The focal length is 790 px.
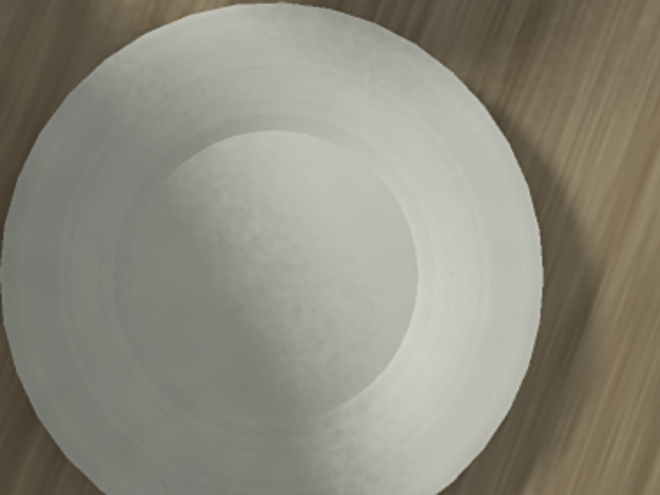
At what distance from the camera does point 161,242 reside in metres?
0.218

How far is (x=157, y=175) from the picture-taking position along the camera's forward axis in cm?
21.7

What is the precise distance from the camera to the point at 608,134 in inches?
9.86

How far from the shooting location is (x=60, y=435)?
0.200 metres

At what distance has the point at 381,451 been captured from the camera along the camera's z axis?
22.1 centimetres

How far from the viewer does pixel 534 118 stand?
24.6 cm

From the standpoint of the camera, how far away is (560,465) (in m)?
0.243

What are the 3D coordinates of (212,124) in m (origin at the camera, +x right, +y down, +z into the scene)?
(-0.033, -0.034, 0.219)

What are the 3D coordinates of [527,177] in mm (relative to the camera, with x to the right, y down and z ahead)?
(59, -21, 245)

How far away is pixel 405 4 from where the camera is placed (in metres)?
0.239
